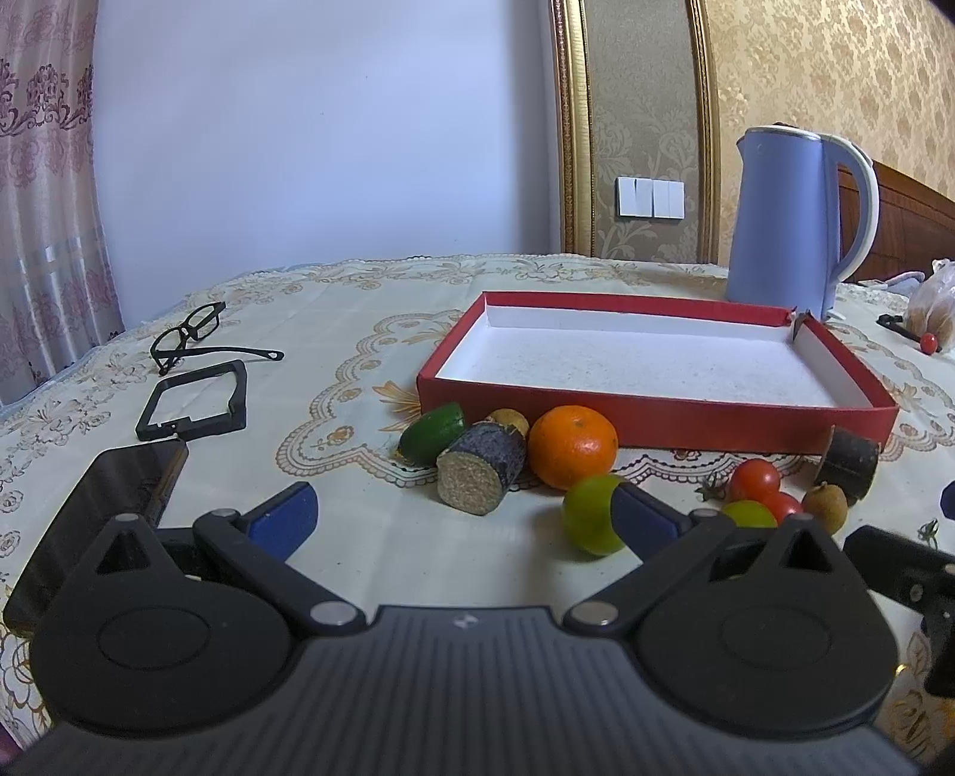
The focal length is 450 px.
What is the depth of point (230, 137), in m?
0.86
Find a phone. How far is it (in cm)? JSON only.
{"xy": [101, 507], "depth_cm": 18.1}
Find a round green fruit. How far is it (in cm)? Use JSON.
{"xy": [587, 516], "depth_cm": 16.5}
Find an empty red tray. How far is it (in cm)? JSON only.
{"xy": [657, 420], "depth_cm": 22.4}
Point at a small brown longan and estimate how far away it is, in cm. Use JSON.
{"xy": [508, 420], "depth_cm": 22.3}
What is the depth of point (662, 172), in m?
0.87
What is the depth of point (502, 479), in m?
0.19
